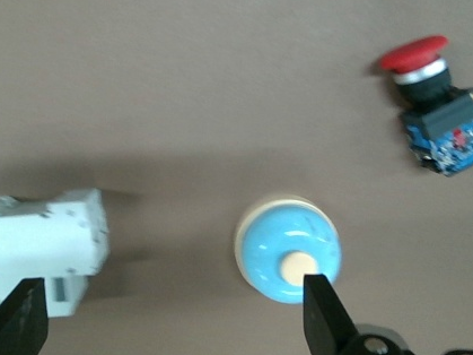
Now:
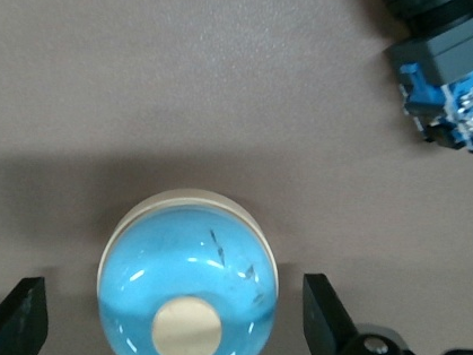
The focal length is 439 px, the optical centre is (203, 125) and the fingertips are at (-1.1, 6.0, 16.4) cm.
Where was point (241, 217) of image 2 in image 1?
[317, 210]
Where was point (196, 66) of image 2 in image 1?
[291, 123]
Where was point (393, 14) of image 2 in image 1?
[404, 98]
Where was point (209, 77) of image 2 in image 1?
[298, 129]
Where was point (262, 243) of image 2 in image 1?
[331, 225]
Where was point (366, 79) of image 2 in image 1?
[387, 130]
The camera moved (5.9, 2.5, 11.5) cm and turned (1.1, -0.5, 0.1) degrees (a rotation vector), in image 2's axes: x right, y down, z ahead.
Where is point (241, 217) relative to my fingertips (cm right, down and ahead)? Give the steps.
Match in image 1: (317, 210)
Lens distortion: small
With the camera's turn undone = (317, 210) rotated by (-1.1, 0.5, -0.1) degrees = (322, 219)
Parallax in x = 322 - 241 = 81 px
Pixels from centre = 322 - 203 = 119 px
Depth = (focal length × move right - pixels from centre × move ahead) / parallax = (439 × 5.9 - 119 × 11.5) / 81 = (2590.1 - 1368.5) / 81 = 1221.6 / 81 = 15.1 cm
Right of the camera = (x - centre x) × depth / focal length = (241 - 203) × 15.1 / 439 = 1.3 cm
Down from the camera = (y - centre y) × depth / focal length = (217 - 125) × 15.1 / 439 = 3.2 cm
Offset = (right, down, depth) - fingertips = (1.3, 3.2, 15.1) - (-1.1, 6.0, 16.4) = (2.4, -2.8, -1.3) cm
Would closing now pinch that exact spot? no
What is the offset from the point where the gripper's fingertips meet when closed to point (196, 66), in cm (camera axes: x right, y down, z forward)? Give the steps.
Match in image 1: (291, 123)
Lens distortion: small
With the camera's turn undone = (291, 123) rotated by (-1.1, 0.5, -0.1) degrees = (295, 131)
Parallax in x = 295 - 196 = 99 px
Pixels from centre = 295 - 203 = 92 px
Depth = (focal length × move right - pixels from centre × move ahead) / parallax = (439 × 5.9 - 92 × 11.5) / 99 = (2590.1 - 1058) / 99 = 1532.1 / 99 = 15.5 cm
Right of the camera = (x - centre x) × depth / focal length = (196 - 203) × 15.5 / 439 = -0.2 cm
Down from the camera = (y - centre y) × depth / focal length = (66 - 125) × 15.5 / 439 = -2.1 cm
Offset = (right, down, depth) - fingertips = (-0.2, -2.1, 15.5) - (-1.1, 6.0, 16.4) = (0.9, -8.1, -0.9) cm
Would closing now pinch that exact spot? no
